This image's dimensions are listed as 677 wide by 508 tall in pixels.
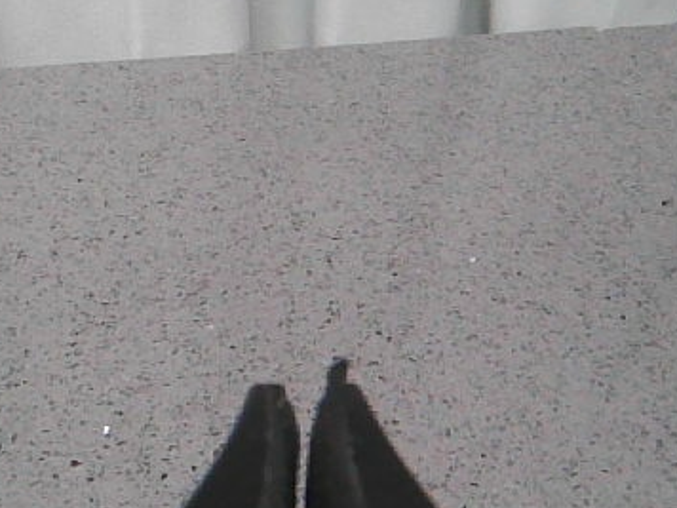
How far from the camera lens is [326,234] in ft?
1.378

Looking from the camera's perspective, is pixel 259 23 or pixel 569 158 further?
pixel 259 23

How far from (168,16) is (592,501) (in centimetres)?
33.5

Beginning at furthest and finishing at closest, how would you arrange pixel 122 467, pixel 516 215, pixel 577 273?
1. pixel 516 215
2. pixel 577 273
3. pixel 122 467

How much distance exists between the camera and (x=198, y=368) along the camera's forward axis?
14.08 inches

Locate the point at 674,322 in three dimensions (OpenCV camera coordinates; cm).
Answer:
(13.7, 2.7, 39.4)

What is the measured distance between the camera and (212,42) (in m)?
0.530

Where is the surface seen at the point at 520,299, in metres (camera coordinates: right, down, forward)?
(0.076, 0.019, 0.398)

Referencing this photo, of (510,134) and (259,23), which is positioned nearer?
(510,134)

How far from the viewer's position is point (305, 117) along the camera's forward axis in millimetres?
490

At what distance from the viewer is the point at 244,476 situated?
0.089m

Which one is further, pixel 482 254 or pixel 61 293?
pixel 482 254

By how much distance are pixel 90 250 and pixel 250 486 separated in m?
0.330

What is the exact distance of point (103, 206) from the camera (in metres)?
0.424

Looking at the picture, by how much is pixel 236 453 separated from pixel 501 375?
0.283m

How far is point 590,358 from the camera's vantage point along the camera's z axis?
376 millimetres

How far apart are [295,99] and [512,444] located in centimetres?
23.5

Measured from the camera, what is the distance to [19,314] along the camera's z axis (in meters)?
0.372

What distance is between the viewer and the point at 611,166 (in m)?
0.475

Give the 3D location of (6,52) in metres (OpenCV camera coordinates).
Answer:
(-0.192, -0.116, 0.531)

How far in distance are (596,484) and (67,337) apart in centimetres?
20.1

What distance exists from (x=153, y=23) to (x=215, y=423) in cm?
26.3

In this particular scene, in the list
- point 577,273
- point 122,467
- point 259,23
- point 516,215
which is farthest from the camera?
point 259,23
